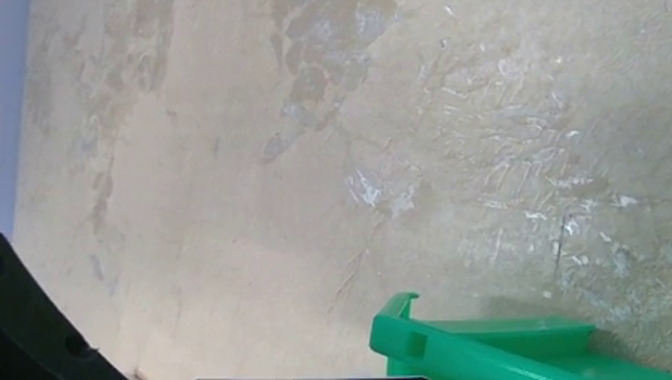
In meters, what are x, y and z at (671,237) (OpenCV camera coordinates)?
(0.099, 0.014, 0.193)

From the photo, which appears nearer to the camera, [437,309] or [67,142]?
[437,309]

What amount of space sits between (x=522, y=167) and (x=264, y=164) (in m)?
0.166

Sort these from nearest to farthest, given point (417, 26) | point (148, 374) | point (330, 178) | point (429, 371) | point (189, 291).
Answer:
point (429, 371) < point (417, 26) < point (330, 178) < point (189, 291) < point (148, 374)

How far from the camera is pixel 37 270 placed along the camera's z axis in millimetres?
691

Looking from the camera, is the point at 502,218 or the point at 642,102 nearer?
the point at 642,102

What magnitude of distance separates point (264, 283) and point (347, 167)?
89 mm

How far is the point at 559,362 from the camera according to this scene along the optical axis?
191mm

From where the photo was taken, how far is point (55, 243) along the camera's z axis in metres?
0.644

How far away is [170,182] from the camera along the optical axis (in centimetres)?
45.3

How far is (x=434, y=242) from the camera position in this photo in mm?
263

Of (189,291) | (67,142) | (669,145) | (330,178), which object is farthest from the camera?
(67,142)

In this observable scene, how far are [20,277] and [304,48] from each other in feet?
0.671

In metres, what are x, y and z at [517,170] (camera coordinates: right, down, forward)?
(0.065, -0.007, 0.236)

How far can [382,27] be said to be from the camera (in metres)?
0.298

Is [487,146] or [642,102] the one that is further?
[487,146]

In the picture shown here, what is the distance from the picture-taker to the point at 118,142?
1.738 ft

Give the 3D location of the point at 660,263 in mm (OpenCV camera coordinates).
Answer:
(98, 22, 194)

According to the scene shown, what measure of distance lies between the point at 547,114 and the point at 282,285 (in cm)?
16.9

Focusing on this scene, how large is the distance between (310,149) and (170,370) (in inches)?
8.05

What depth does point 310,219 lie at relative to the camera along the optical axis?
1.071ft

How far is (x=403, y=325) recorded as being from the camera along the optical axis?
0.555 feet

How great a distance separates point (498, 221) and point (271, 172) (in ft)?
0.498
